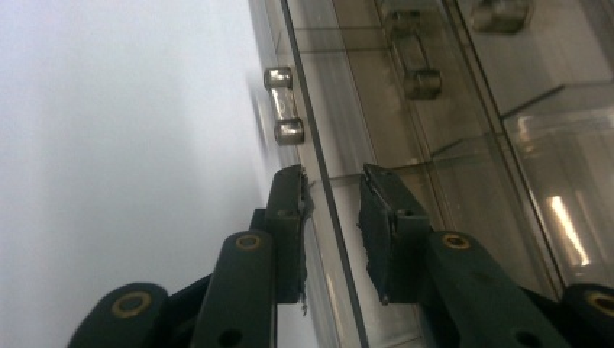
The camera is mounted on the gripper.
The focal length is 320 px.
Q1. Any idea how far the spot at column 145, row 119 is from the small metal hinge near column 283, row 105?
A1. 6.2 centimetres

Q2. Less than 5 centimetres from the camera: is that where the spot at column 61, row 290 is? (yes/no)
A2. no

Q3. Depth to the small metal hinge near column 283, row 105, please.
A3. 13.9 centimetres

